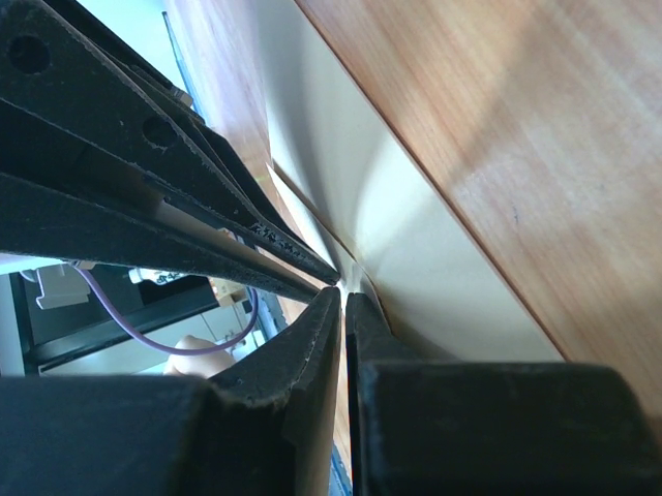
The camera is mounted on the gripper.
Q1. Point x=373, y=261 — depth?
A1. It's roughly 5.2 inches from the lens.

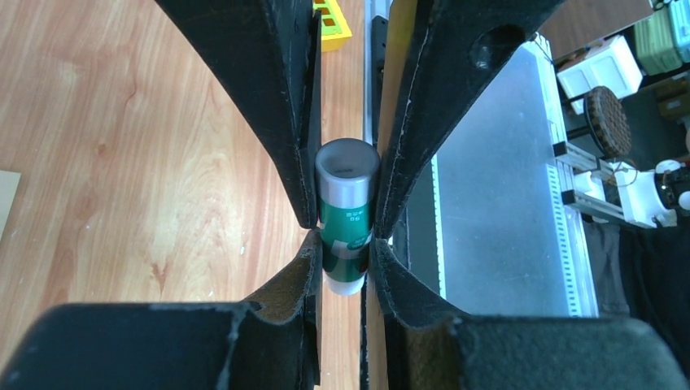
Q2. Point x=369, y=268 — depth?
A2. It's roughly 5.1 inches from the lens.

